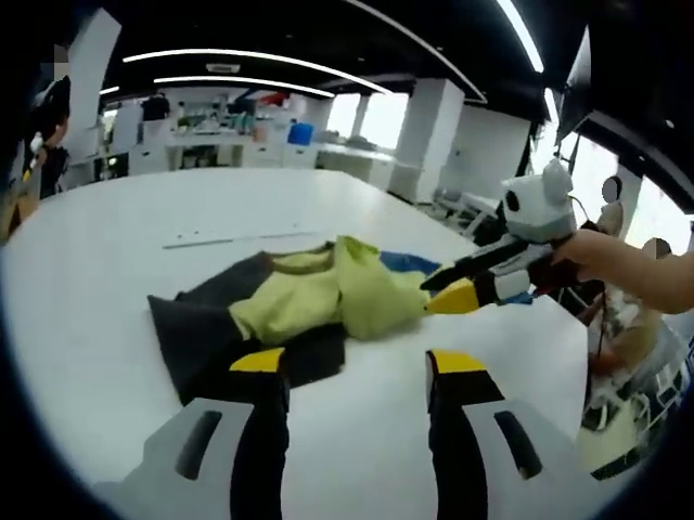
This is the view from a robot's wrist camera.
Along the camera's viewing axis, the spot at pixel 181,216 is 0.37 m out.
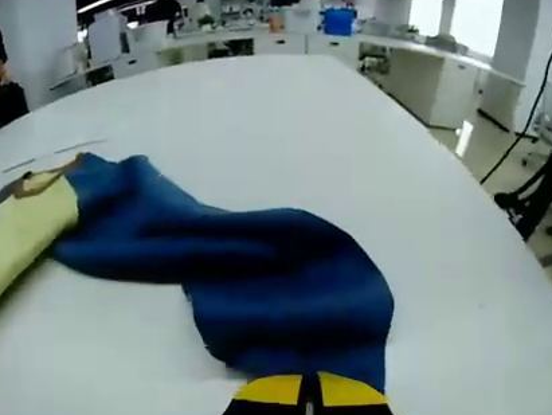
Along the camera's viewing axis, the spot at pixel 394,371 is 0.11 m out.
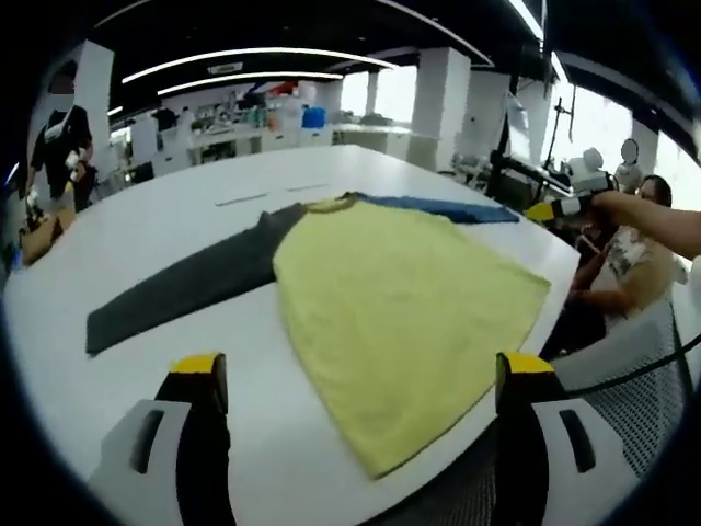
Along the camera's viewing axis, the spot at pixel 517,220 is 0.51 m out.
